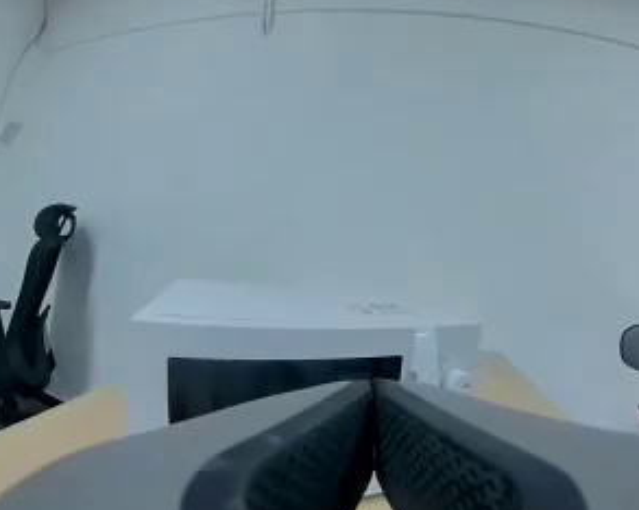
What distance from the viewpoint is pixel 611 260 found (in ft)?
3.609

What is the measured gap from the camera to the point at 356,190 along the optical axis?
1.317 m

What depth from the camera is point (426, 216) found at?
1261mm

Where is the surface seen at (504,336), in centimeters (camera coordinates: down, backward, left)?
(34.8, -119.8, -73.7)

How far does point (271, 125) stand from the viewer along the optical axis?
54.66 inches

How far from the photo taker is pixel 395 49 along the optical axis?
127.8 cm

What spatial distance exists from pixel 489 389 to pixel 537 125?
1106mm

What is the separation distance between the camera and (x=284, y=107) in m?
1.376

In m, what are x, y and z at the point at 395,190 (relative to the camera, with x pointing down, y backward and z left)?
(-0.259, -1.285, -0.305)

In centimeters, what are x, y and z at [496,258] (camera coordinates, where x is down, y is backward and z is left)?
(2.3, -120.6, -70.3)

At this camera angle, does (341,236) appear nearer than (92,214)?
Yes

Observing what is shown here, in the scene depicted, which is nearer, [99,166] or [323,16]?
[323,16]

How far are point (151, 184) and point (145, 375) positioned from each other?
4.554 ft

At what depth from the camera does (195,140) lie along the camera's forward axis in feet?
4.803

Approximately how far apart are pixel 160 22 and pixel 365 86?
4.102 feet

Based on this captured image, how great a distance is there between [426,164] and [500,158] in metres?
0.321

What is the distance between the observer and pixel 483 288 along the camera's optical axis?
121.8 cm

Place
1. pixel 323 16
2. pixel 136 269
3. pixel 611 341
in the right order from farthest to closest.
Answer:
pixel 136 269, pixel 323 16, pixel 611 341

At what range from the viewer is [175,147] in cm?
148.6

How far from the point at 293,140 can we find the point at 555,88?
121.4cm

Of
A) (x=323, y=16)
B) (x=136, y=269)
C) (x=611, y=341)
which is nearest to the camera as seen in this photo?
(x=611, y=341)

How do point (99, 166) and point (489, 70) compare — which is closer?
point (489, 70)

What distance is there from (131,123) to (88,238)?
634 mm
